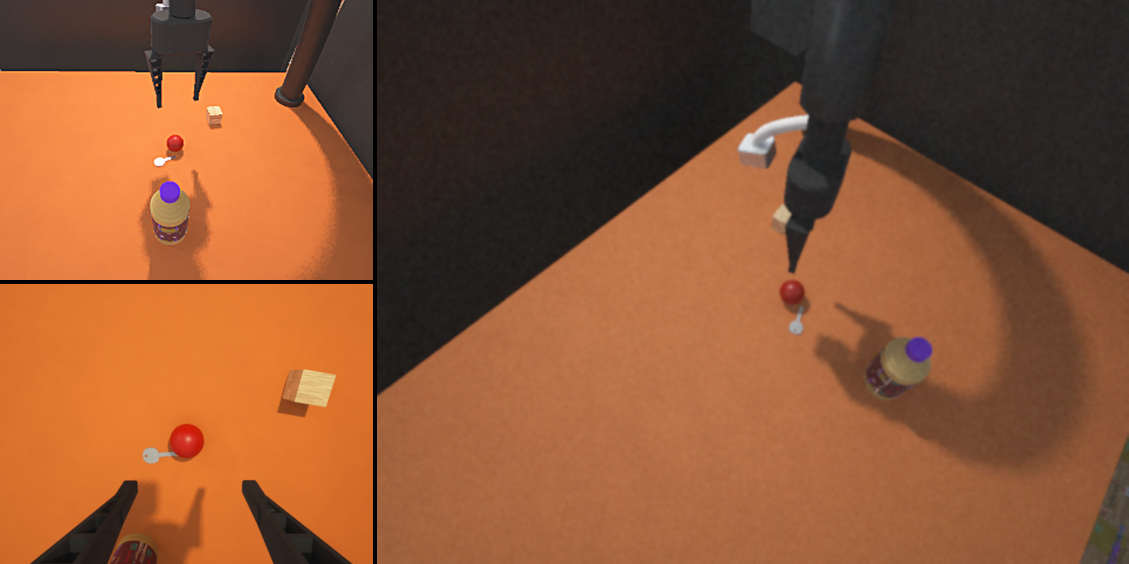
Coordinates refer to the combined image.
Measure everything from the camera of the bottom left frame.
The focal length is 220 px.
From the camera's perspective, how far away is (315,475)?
0.961 ft

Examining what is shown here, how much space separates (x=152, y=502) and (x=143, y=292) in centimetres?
27.3

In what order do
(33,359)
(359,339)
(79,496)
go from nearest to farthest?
(359,339), (33,359), (79,496)

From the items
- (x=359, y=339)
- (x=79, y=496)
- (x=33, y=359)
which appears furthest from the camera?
(x=79, y=496)

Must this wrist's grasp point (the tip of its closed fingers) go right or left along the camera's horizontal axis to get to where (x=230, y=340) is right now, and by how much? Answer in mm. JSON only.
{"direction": "right", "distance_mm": 50}

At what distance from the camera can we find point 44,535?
0.336 m

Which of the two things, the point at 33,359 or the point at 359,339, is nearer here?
the point at 359,339

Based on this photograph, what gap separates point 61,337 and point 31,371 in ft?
0.197

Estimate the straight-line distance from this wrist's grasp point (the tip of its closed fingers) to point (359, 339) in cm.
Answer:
26.6

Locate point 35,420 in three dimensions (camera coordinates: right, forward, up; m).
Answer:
(-0.205, 0.294, 0.004)

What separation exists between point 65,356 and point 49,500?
8.27 inches

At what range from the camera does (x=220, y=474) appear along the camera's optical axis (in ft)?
0.981

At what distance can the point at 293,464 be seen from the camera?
29.1cm

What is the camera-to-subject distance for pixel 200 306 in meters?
0.252

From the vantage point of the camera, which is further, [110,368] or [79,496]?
[79,496]

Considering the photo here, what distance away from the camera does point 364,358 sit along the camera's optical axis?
0.257 meters

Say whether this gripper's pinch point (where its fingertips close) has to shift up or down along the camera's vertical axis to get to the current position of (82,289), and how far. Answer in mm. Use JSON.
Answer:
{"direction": "up", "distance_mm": 202}

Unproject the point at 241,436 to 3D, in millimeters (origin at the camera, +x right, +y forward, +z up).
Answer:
(72, 285, -16)

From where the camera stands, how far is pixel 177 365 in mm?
268

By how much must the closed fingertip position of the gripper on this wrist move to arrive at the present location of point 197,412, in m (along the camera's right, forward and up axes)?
(0.012, 0.131, 0.058)

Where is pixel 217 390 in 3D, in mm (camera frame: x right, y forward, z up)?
(39, 273, 42)

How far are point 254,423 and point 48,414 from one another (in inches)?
10.81

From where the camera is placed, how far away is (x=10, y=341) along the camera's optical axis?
10.68 inches

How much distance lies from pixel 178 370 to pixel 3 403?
23.9 centimetres

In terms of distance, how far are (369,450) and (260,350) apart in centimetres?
19.5

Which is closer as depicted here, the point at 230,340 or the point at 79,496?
the point at 230,340

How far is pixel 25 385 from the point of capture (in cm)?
28.3
